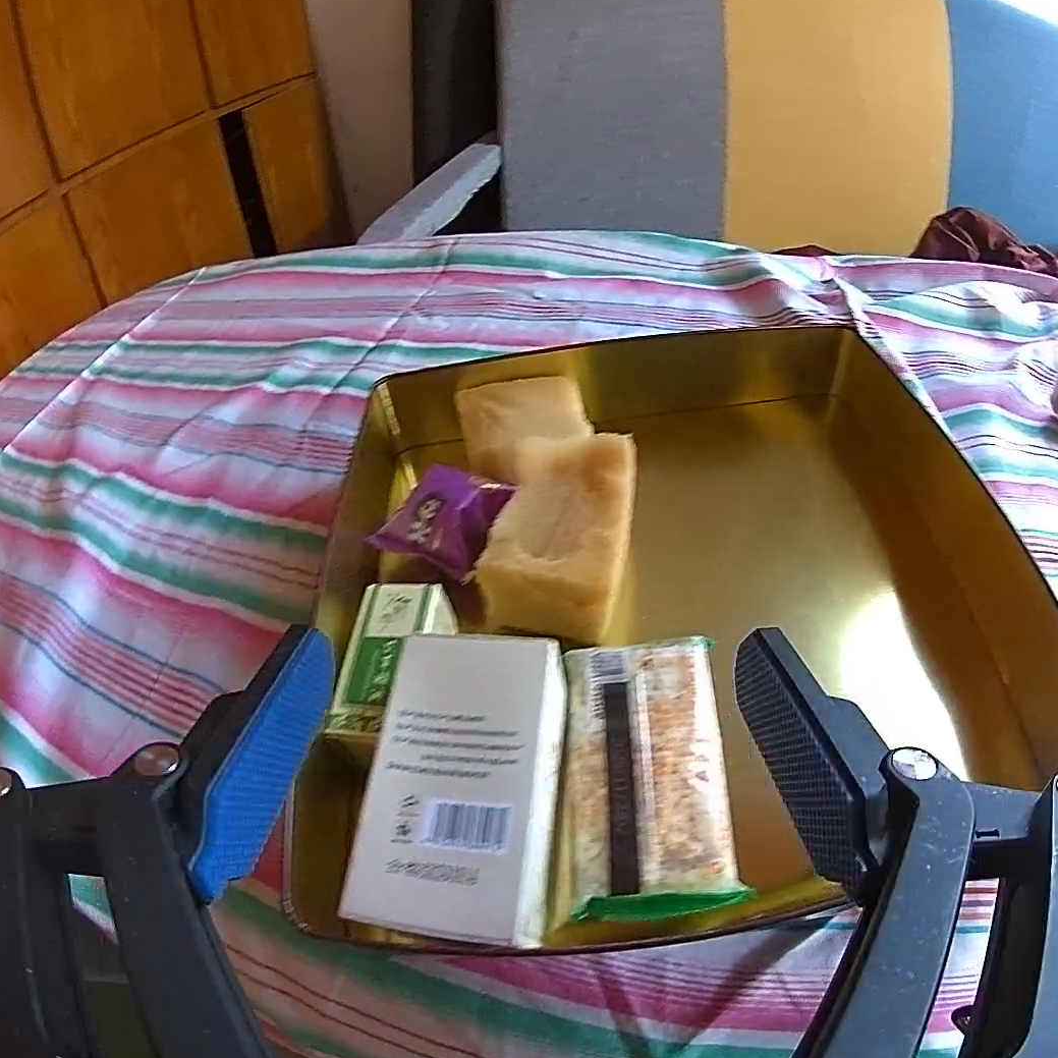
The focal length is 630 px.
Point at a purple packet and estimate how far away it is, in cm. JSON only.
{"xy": [441, 518], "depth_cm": 27.6}
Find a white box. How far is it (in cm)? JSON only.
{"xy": [456, 788], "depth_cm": 15.8}
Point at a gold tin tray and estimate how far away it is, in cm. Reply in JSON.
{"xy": [894, 564], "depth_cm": 26.0}
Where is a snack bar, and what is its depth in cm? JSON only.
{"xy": [655, 778], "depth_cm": 17.9}
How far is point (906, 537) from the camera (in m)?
0.27
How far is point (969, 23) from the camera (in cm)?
63.4
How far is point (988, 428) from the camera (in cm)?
31.9
